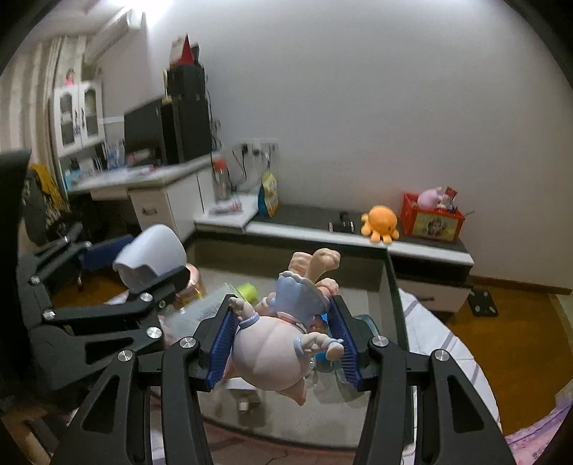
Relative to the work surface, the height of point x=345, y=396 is 0 mm.
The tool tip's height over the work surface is 100 mm.
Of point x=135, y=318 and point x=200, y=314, point x=200, y=314 is lower.
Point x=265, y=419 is 0 mm above the work surface.
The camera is 201 mm above the work surface.
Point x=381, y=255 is 40 mm above the work surface.
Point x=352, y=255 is 35 mm above the work surface.
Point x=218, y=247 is 28 mm above the work surface.
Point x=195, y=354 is 131 mm above the work surface.
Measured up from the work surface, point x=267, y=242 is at 40 mm.
